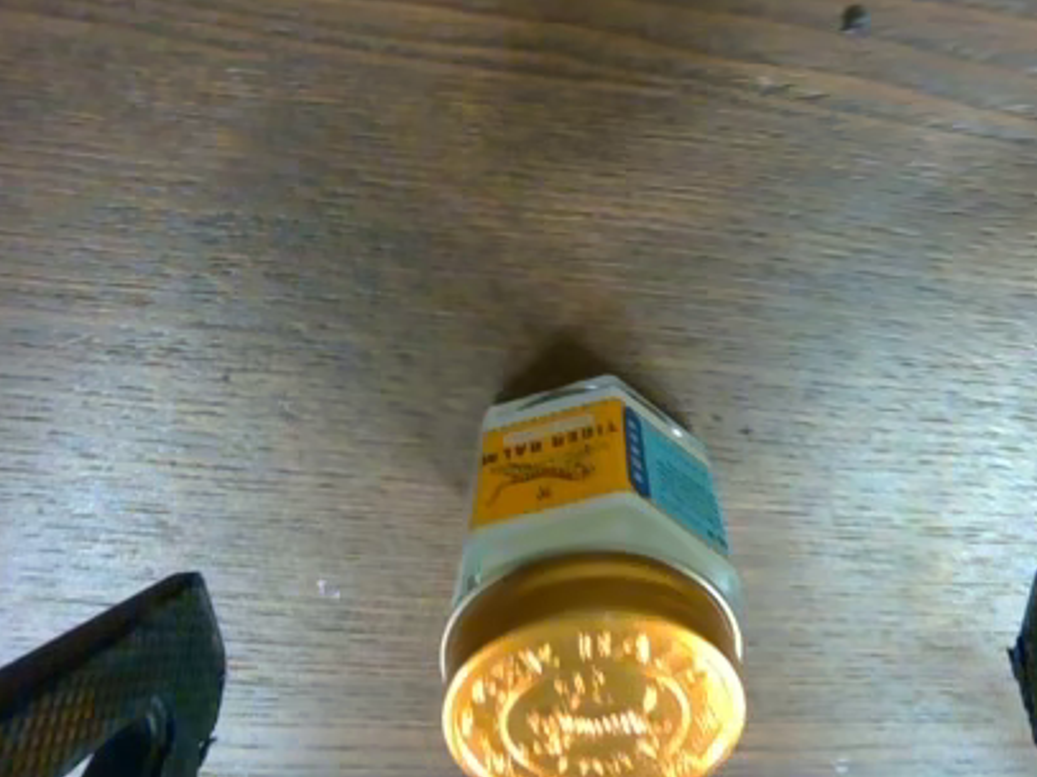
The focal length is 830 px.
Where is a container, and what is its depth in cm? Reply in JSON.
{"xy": [593, 647], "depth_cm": 9.8}
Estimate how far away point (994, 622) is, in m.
0.178
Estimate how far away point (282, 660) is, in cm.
17.1
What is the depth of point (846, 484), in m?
0.156
